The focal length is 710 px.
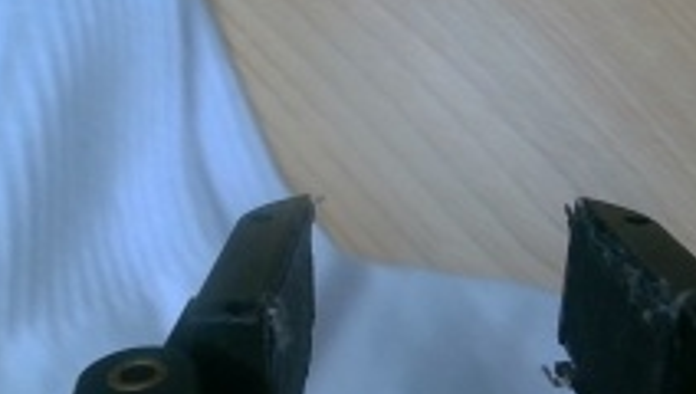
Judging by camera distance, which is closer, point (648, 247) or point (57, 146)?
point (648, 247)

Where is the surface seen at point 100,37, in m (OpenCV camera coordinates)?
(-0.057, -0.036, 0.166)

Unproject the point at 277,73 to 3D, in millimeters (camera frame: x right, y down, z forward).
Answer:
(-17, -31, 181)

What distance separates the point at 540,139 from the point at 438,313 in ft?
0.161

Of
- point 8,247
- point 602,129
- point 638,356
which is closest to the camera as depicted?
point 638,356

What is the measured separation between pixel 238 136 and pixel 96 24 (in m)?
0.041

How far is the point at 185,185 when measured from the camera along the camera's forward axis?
6.55 inches

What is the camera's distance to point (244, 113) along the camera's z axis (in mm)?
174

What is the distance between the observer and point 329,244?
16.3 cm

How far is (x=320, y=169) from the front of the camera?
17.1 centimetres

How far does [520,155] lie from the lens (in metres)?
0.169

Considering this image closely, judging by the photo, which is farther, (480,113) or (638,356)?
(480,113)

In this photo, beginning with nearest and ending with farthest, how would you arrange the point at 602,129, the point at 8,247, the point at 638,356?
the point at 638,356, the point at 8,247, the point at 602,129

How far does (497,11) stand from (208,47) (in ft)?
0.241

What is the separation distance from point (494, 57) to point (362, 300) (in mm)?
69

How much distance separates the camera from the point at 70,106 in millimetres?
157

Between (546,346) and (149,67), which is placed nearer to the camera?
(546,346)

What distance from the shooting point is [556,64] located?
6.95 inches

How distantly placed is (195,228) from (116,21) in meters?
0.053

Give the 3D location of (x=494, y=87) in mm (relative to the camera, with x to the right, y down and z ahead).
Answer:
(36, -27, 176)

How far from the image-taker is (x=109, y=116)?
0.544ft

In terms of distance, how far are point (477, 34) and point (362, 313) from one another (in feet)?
0.251

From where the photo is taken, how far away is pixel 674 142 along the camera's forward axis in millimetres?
167
